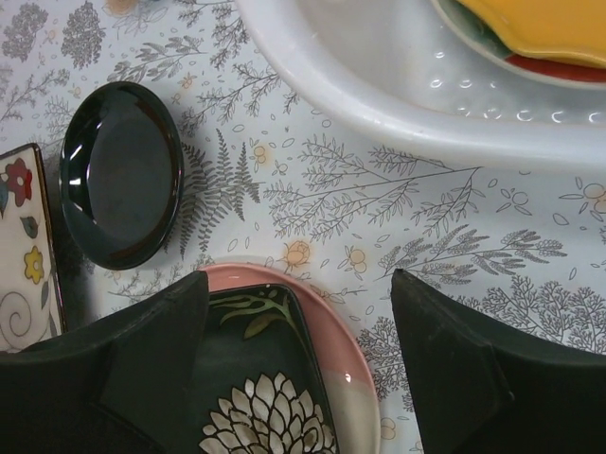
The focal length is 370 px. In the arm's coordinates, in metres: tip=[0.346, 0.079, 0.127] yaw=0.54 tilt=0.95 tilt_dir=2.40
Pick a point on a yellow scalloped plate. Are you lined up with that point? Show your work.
Yellow scalloped plate: pixel (561, 30)
Where the gripper would land if it went straight down: (365, 262)
Error right in the image ≈ 0.106 m
Error up in the image ≈ 0.116 m
Image right, in the arm's axes = (cos(yaw), sin(yaw)) = (cos(0.54), sin(0.54)) = (0.858, 0.514)
Image up, in the arm's axes = (-sin(yaw), cos(yaw)) = (-0.514, 0.858)
Move = error right × image right + error up × image up = 0.106 × (0.858, 0.514) + 0.116 × (-0.514, 0.858) = (0.031, 0.154) m
New position = tip + move = (0.346, 0.079) + (0.031, 0.154) = (0.377, 0.233) m
Distance to move = √(0.031² + 0.154²) = 0.157 m
Lined up (within 0.02 m)? 0.157 ≥ 0.02, so no
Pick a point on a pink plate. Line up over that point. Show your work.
Pink plate: pixel (346, 373)
Where the gripper would land if it went straight down: (365, 262)
Error right in the image ≈ -0.014 m
Error up in the image ≈ -0.078 m
Image right, in the arm's axes = (cos(yaw), sin(yaw)) = (cos(0.54), sin(0.54)) = (0.858, 0.514)
Image up, in the arm's axes = (-sin(yaw), cos(yaw)) = (-0.514, 0.858)
Move = error right × image right + error up × image up = -0.014 × (0.858, 0.514) + (-0.078) × (-0.514, 0.858) = (0.028, -0.074) m
New position = tip + move = (0.346, 0.079) + (0.028, -0.074) = (0.374, 0.005) m
Distance to move = √(0.028² + (-0.074)²) = 0.079 m
Already lined up (within 0.02 m)? 0.079 ≥ 0.02, so no
